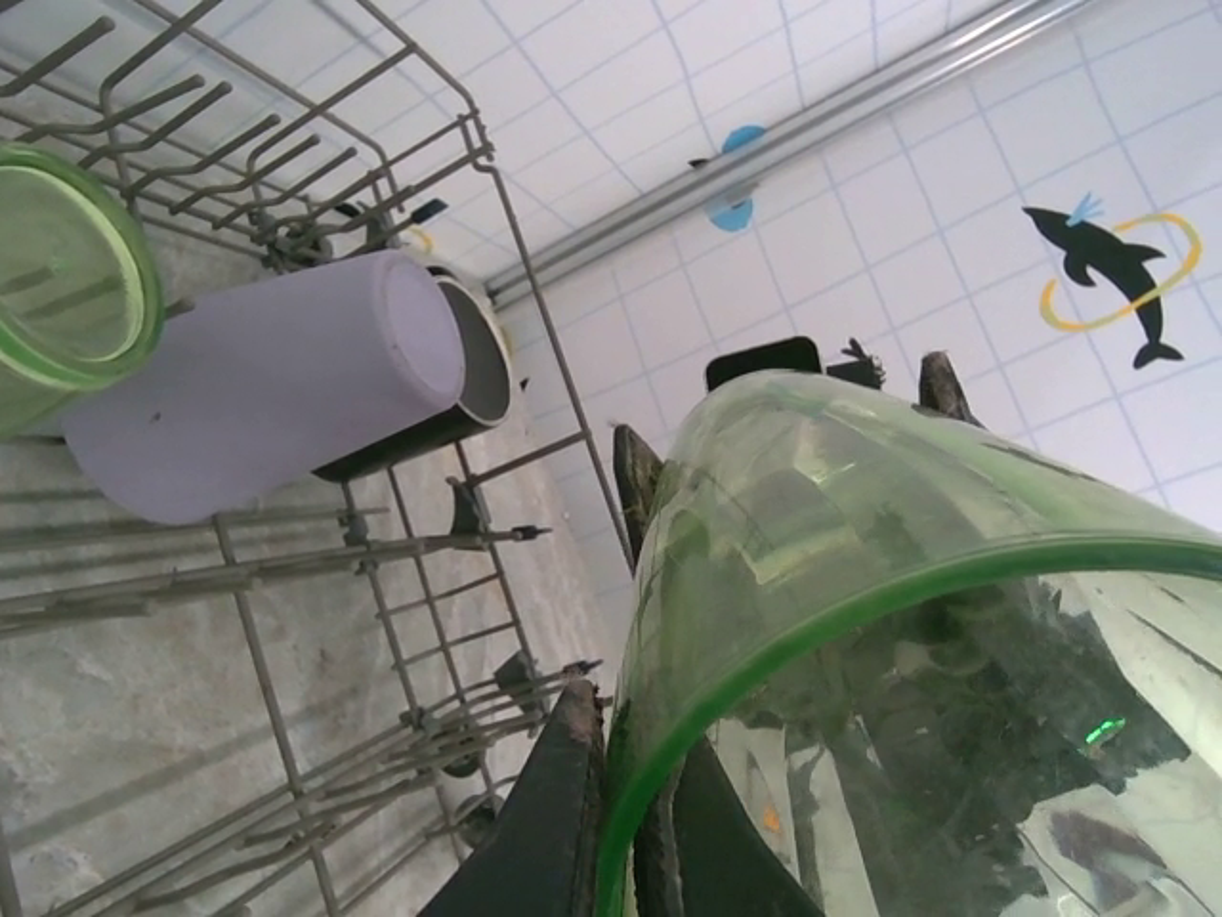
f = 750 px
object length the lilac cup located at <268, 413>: 144mm
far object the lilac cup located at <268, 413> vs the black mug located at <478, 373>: the black mug
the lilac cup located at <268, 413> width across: 72mm
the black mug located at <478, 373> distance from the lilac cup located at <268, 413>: 133mm
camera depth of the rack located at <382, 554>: 412mm
